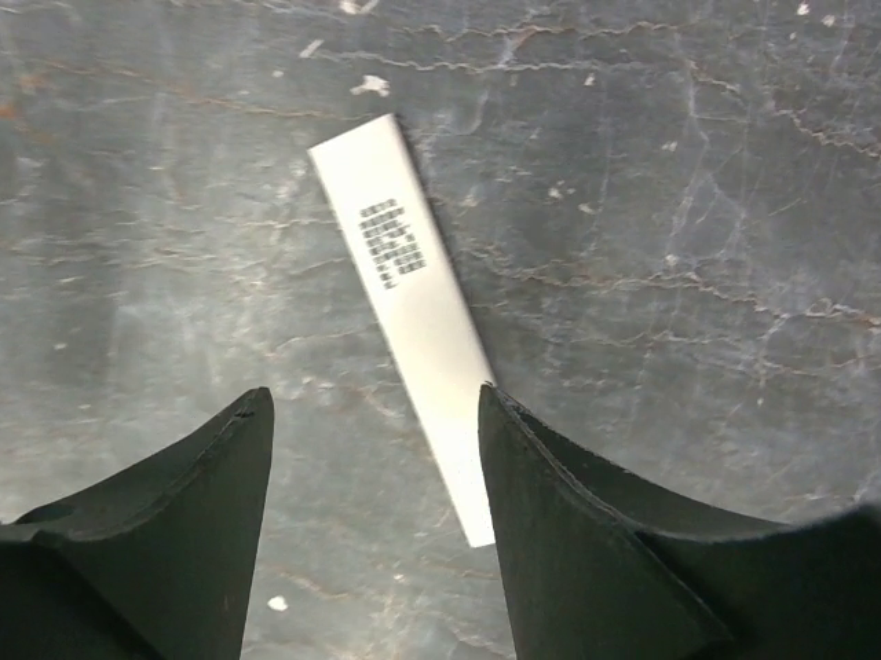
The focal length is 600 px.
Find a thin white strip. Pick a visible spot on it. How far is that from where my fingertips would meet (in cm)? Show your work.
Where the fingertips would meet: pixel (374, 400), depth: about 14.9 cm
Thin white strip: pixel (412, 296), depth: about 19.6 cm
Ahead = object depth - fingertip depth = 19.6 - 14.9 = 4.7 cm
Right of the fingertips: about 1.2 cm
Down from the fingertips: about -2.9 cm
Total distance = sqrt(ahead^2 + right^2 + down^2) = sqrt(4.7^2 + 1.2^2 + (-2.9)^2) = 5.7 cm
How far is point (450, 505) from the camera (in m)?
0.22
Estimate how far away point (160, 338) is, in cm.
22.2
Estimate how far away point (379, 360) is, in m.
0.21
